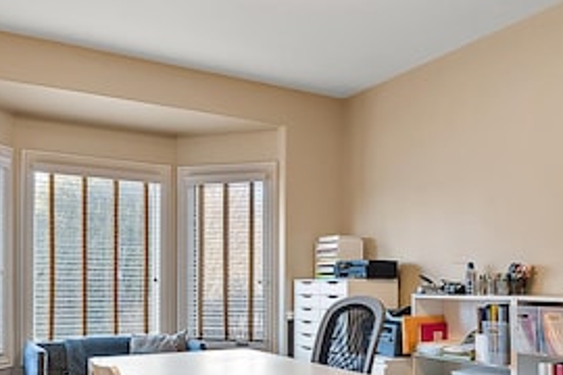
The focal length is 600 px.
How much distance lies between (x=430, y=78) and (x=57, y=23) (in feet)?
8.60

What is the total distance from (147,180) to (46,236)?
994 millimetres

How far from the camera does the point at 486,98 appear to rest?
4.16 metres

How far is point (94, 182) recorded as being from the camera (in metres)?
5.12

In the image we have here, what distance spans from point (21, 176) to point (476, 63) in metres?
3.49

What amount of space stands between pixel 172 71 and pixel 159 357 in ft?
7.93

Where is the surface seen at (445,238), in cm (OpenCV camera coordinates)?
(118, 39, 434)

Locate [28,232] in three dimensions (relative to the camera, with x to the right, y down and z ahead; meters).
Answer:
(-2.00, 0.37, 4.73)

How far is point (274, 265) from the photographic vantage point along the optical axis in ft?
17.1

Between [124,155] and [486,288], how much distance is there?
3188 mm

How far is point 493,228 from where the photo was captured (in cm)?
398

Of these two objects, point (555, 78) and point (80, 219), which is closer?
point (555, 78)

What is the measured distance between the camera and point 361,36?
422 cm

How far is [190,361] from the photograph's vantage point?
2944 mm

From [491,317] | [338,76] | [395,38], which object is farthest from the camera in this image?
[338,76]

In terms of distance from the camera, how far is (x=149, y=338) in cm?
454

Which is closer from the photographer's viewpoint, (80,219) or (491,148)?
(491,148)

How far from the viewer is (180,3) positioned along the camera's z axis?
3718 millimetres

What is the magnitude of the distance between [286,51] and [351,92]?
114 cm

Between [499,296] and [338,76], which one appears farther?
[338,76]

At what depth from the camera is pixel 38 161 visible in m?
4.87

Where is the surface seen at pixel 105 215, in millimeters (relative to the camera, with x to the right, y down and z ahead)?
(-1503, 261, 5133)

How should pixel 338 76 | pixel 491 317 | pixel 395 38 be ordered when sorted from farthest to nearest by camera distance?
1. pixel 338 76
2. pixel 395 38
3. pixel 491 317
